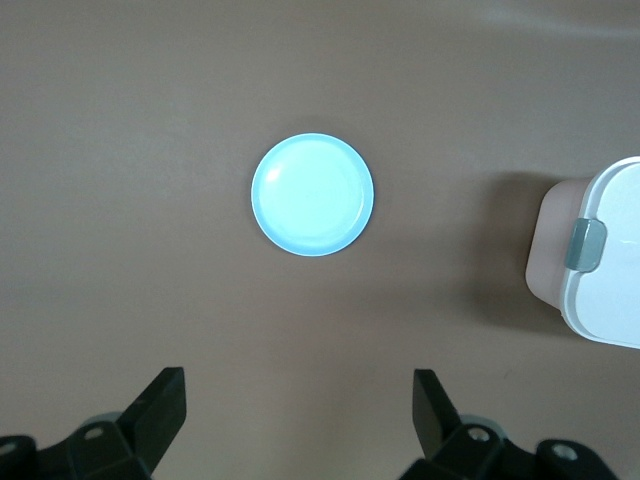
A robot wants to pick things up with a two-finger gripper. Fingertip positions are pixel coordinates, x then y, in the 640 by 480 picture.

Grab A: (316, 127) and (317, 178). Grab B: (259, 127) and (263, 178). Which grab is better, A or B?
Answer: A

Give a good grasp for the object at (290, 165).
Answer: [[249, 185], [307, 193]]

